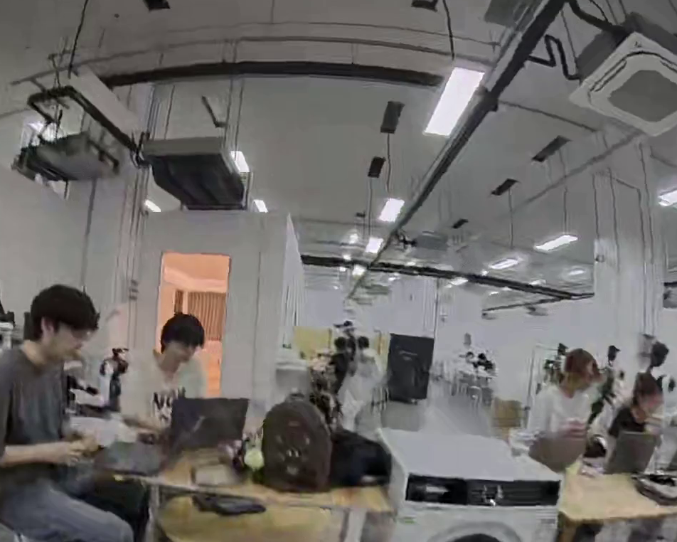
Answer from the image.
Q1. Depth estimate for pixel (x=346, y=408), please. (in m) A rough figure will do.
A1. 5.35 m, roughly.

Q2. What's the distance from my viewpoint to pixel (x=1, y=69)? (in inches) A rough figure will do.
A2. It's roughly 160 in from the lens.

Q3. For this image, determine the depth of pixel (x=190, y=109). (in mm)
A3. About 6287 mm from the camera.

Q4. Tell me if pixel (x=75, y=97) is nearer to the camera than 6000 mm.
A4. Yes

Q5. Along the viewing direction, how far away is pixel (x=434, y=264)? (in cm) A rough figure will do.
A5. It's 839 cm away.

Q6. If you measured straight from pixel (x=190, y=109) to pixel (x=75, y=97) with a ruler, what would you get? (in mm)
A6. 2972 mm

